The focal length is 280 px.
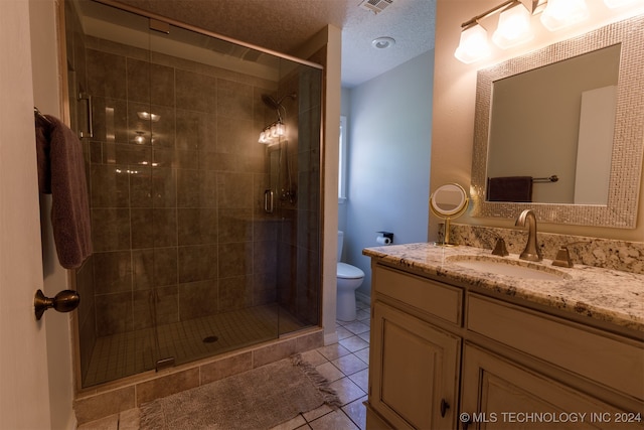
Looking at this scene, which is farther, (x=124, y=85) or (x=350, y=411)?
(x=124, y=85)

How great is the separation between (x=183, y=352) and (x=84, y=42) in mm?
2239

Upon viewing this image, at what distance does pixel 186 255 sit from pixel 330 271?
131cm

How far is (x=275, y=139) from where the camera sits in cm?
266

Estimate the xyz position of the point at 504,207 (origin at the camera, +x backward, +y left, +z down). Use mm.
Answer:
(-1331, -869, -34)

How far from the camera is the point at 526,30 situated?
120cm

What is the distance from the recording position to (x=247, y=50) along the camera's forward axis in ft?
7.07

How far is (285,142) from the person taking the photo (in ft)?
8.48

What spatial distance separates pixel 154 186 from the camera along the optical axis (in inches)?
92.3

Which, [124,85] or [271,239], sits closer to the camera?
[124,85]

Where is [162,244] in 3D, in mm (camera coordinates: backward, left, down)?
(-2412, 1375, 252)

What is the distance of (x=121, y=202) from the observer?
2217 millimetres

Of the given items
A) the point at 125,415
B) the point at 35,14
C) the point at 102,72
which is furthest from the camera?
the point at 102,72

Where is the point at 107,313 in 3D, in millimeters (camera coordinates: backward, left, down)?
(-2213, 1699, 780)

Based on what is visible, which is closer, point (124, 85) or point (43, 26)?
point (43, 26)

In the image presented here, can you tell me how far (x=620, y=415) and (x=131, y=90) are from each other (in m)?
3.01

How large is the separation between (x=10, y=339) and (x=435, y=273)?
1.07m

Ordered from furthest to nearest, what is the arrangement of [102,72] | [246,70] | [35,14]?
[246,70] → [102,72] → [35,14]

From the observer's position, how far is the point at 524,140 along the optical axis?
1.27 meters

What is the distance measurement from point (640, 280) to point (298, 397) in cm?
163

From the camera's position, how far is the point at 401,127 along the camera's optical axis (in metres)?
2.66

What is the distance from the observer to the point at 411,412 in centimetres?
114

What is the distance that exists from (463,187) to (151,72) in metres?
2.47
